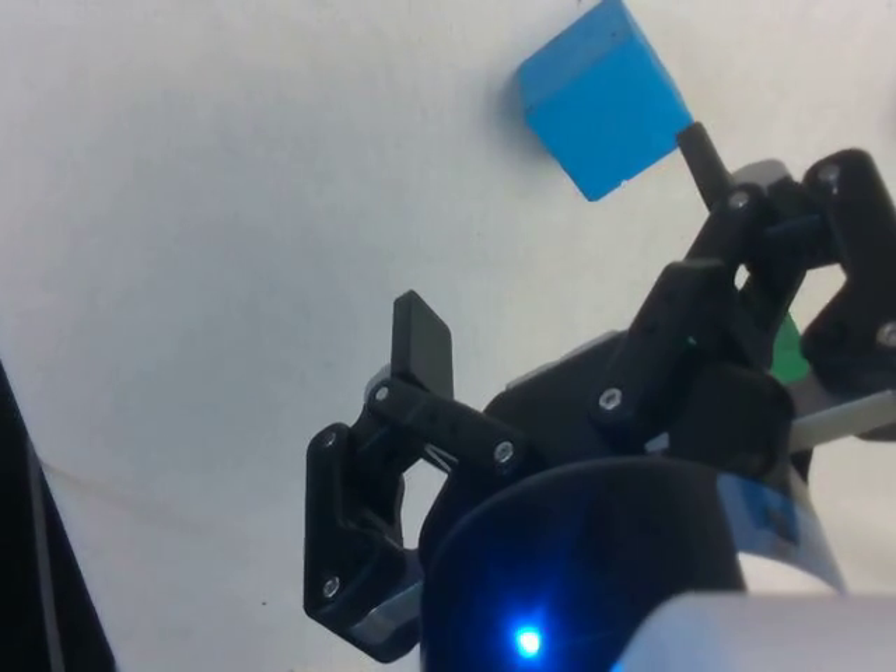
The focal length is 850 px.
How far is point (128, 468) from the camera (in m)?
0.53
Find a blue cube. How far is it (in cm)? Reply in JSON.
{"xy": [602, 95], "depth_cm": 31.9}
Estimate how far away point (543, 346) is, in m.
0.46
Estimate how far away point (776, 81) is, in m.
0.37
